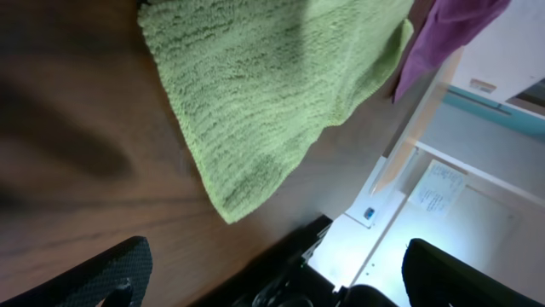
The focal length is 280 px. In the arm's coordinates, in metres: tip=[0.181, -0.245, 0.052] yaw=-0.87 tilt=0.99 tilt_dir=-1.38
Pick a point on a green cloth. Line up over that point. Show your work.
Green cloth: pixel (273, 64)
Where the gripper would land: (151, 159)
Error right in the picture ~ 0.075 m
Error up in the picture ~ 0.013 m
Picture right, in the arm's axes = (cos(yaw), sin(yaw)) = (cos(-0.87), sin(-0.87)) = (0.645, -0.764)
Picture up, in the arm's axes = (-sin(yaw), cos(yaw)) = (0.764, 0.645)
Move = error right * picture right + error up * picture up = 0.075 * (0.645, -0.764) + 0.013 * (0.764, 0.645) = (0.058, -0.049) m
Target = tip + move = (0.181, -0.245) + (0.058, -0.049) = (0.239, -0.294) m
Distance to move = sqrt(0.058**2 + (-0.049)**2) = 0.076 m
Lined up before moving (within 0.02 m)? 0.076 >= 0.02, so no
